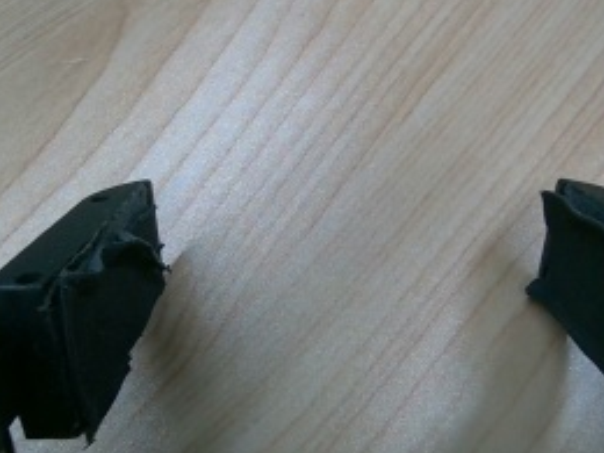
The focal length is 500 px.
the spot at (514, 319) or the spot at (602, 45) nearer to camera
The spot at (514, 319).

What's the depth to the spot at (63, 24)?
About 130 mm.

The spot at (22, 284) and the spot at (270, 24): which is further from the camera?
The spot at (270, 24).

